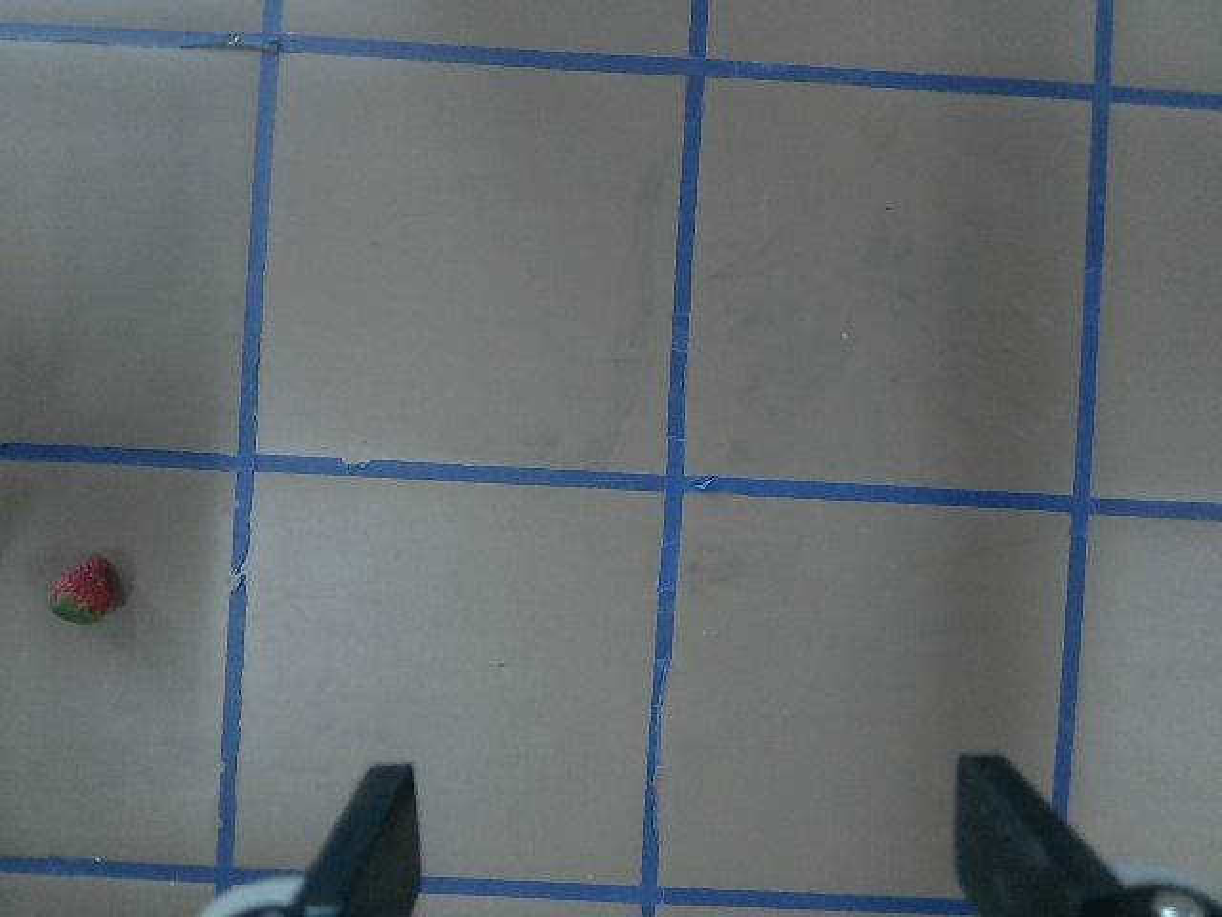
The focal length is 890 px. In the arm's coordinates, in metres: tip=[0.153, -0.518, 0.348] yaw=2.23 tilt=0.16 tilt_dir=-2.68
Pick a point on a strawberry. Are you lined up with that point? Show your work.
Strawberry: at (83, 597)
Where the gripper would land: (625, 592)
Gap right in the picture ≈ -0.293 m
Gap up in the picture ≈ 0.008 m
Picture right, in the arm's axes = (cos(yaw), sin(yaw)) = (cos(2.23), sin(2.23)) = (-0.612, 0.790)
Picture up, in the arm's axes = (-sin(yaw), cos(yaw)) = (-0.790, -0.612)
Move = gap right × picture right + gap up × picture up = -0.293 × (-0.612, 0.790) + 0.008 × (-0.790, -0.612) = (0.173, -0.236) m
New position = tip + move = (0.153, -0.518) + (0.173, -0.236) = (0.326, -0.754) m
Distance to move = √(0.173² + (-0.236)²) = 0.293 m
Lined up (within 0.02 m)? 0.293 ≥ 0.02, so no
